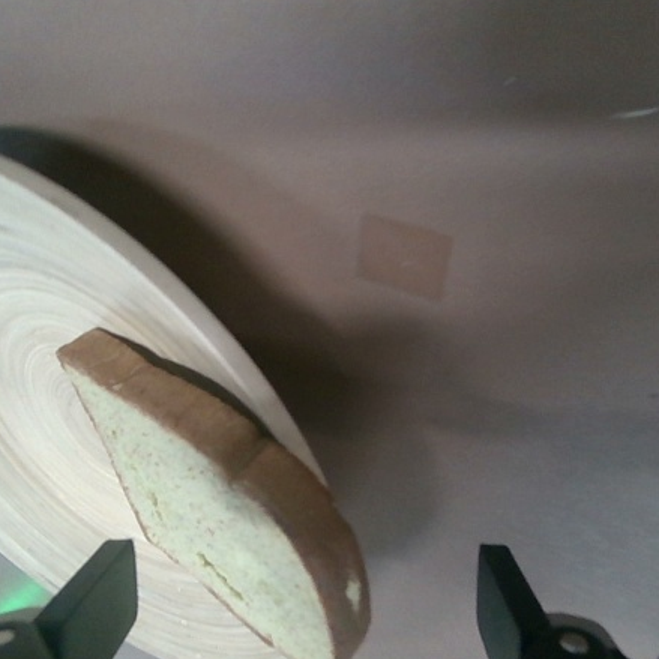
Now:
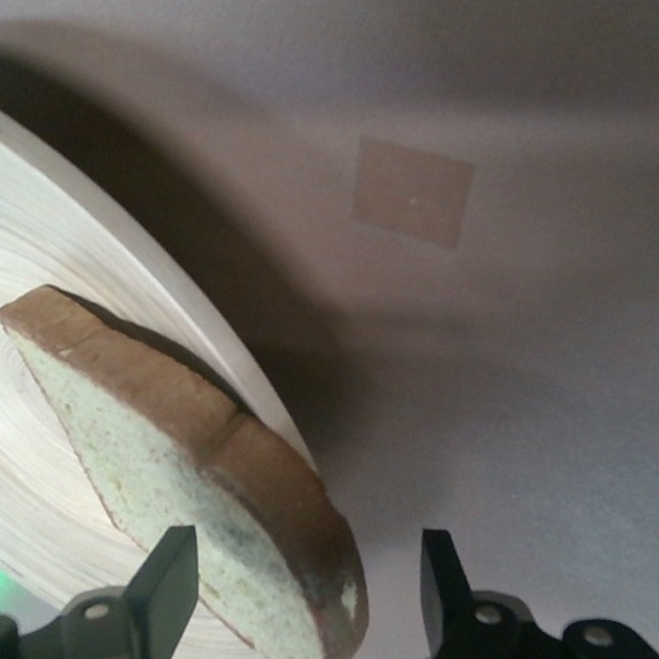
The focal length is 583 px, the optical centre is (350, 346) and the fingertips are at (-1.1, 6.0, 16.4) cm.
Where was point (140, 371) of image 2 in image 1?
[181, 402]
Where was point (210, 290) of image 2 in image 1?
[238, 332]
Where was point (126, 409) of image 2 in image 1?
[170, 433]
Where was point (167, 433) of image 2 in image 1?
[204, 453]
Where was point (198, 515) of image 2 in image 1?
[228, 524]
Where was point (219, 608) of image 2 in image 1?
[242, 610]
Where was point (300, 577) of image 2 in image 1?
[313, 573]
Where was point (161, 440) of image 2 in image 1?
[199, 460]
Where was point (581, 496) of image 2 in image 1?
[555, 511]
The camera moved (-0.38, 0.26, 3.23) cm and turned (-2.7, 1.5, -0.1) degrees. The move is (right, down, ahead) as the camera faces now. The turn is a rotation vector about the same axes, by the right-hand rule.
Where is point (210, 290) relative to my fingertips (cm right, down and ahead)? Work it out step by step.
Match in image 1: (238, 332)
Lens distortion: small
With the camera's turn undone = (238, 332) rotated by (2.7, -1.5, 0.1) degrees = (222, 304)
Shift in y = 304 - 290 = 14 px
Pixels from centre = 304 - 346 = -42 px
Depth = (focal length · move down - pixels from centre · move ahead) / shift = (583 · 0.26 - (-42) · 3.23) / 14 = (151.58 - (-135.66)) / 14 = 287.24 / 14 = 20.5 cm
Right of the camera = (x - centre x) · depth / focal length = (210 - 350) · 20.5 / 583 = -4.9 cm
Down from the camera = (y - centre y) · depth / focal length = (290 - 346) · 20.5 / 583 = -2.0 cm
Offset = (right, down, depth) - fingertips = (-4.9, -2.0, 20.5) - (-1.1, 6.0, 16.4) = (-3.8, -8.0, 4.1) cm
Between the fingers? no
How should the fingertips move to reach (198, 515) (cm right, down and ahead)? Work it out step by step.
Match in image 1: (228, 524)
Lens distortion: small
With the camera's turn undone = (228, 524) rotated by (2.7, -1.5, 0.1) degrees = (213, 495)
Shift in y = 495 - 515 = -20 px
Pixels from centre = 495 - 346 = 149 px
Depth = (focal length · move down - pixels from centre · move ahead) / shift = (583 · 0.26 - 149 · 3.23) / (-20) = (151.58 - 481.27) / (-20) = -329.69 / (-20) = 16.5 cm
Right of the camera = (x - centre x) · depth / focal length = (198 - 350) · 16.5 / 583 = -4.3 cm
Down from the camera = (y - centre y) · depth / focal length = (515 - 346) · 16.5 / 583 = 4.8 cm
Offset = (right, down, depth) - fingertips = (-4.3, 4.8, 16.5) - (-1.1, 6.0, 16.4) = (-3.2, -1.2, 0.1) cm
Between the fingers? maybe
